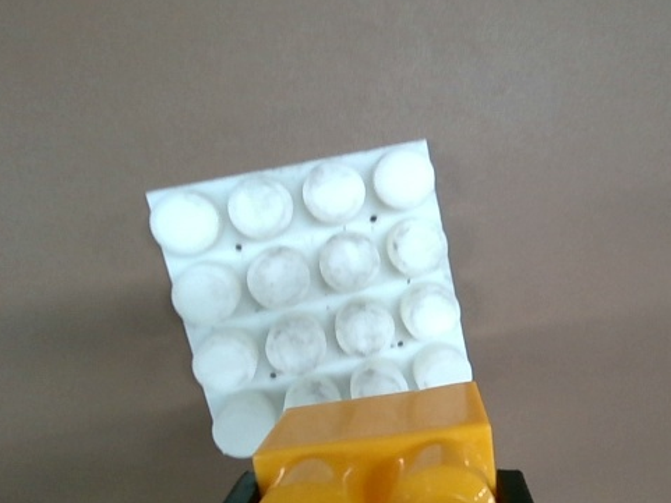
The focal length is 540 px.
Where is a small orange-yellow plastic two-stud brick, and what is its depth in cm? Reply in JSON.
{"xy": [394, 470], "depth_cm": 13.7}
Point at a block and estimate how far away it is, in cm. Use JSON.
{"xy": [310, 269], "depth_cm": 24.6}
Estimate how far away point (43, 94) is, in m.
0.226
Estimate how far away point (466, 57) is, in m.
0.258
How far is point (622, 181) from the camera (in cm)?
28.4
